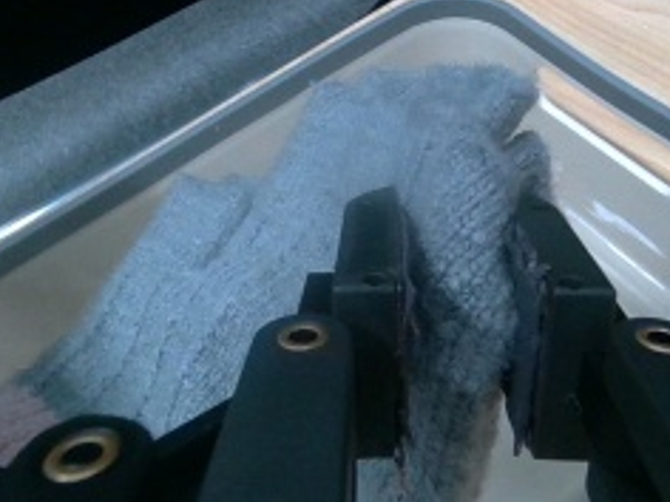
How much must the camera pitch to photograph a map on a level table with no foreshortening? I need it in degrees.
~33°
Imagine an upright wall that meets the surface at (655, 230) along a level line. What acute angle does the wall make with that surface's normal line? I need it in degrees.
~86°
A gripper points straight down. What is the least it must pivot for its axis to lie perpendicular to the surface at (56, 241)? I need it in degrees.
~70°
